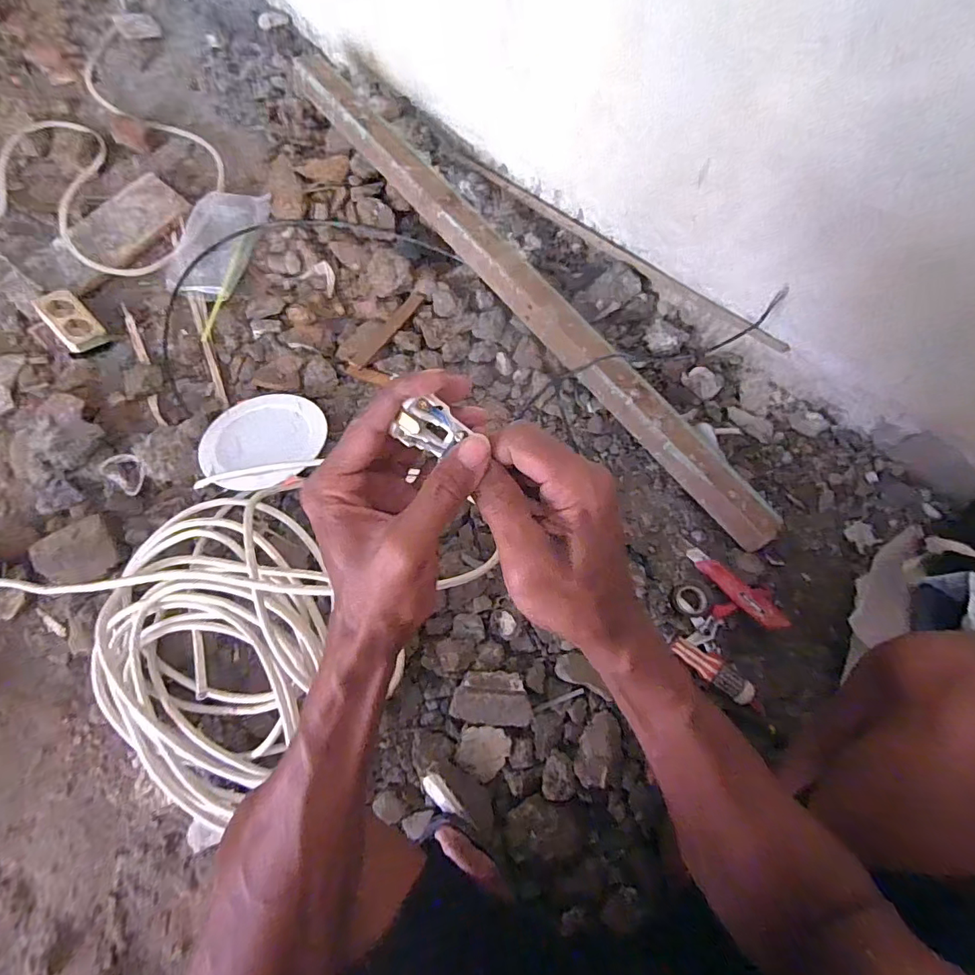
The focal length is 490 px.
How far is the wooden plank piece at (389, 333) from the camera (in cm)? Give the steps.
Opposite edges: (420, 293), (353, 366)
Actual span across the line of sight ≈ 16.5 cm
Span in the image = √((420 - 353)² + (366 - 293)²) = 99 px
Depth = focal length · actual span / span in the image = 490 · 16.5 / 99 = 81.7 cm
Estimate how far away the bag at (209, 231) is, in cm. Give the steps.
Opposite edges: (240, 195), (190, 293)
Actual span across the line of sight ≈ 19.2 cm
Span in the image = √((240 - 190)² + (293 - 195)²) = 110 px
Depth = focal length · actual span / span in the image = 490 · 19.2 / 110 = 85.5 cm
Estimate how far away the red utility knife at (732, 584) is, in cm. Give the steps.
Opposite edges: (687, 557), (788, 619)
Actual span across the line of sight ≈ 16.6 cm
Span in the image = √((788 - 687)² + (619 - 557)²) = 119 px
Depth = focal length · actual span / span in the image = 490 · 16.6 / 119 = 68.4 cm
